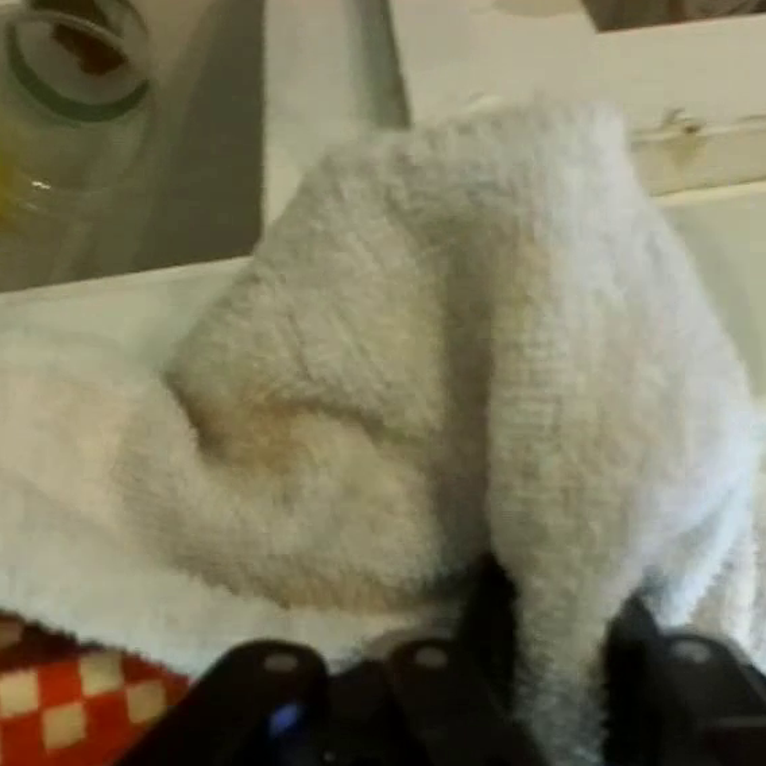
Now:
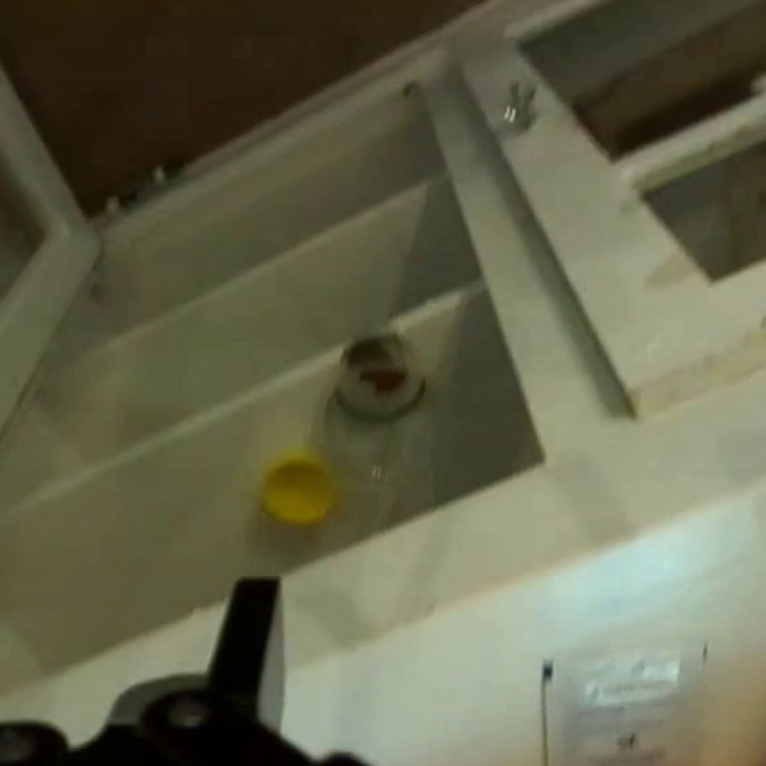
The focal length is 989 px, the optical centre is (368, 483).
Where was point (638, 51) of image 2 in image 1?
out of view
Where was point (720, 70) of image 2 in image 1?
out of view
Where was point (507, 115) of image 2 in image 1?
out of view
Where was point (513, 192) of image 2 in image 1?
out of view
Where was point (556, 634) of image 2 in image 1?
hidden
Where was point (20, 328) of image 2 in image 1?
out of view
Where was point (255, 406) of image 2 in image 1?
out of view
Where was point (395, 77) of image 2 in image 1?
out of view
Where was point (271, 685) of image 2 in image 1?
on the gripper
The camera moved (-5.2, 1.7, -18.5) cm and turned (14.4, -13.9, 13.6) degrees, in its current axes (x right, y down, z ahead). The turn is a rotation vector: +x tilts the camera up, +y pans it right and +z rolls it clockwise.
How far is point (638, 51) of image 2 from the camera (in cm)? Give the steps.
Match in image 1: out of view, so can't triangulate
Depth by eye ≈ 88.1 cm
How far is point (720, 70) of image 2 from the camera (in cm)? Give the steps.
Match in image 1: out of view, so can't triangulate
Depth by eye ≈ 82.9 cm
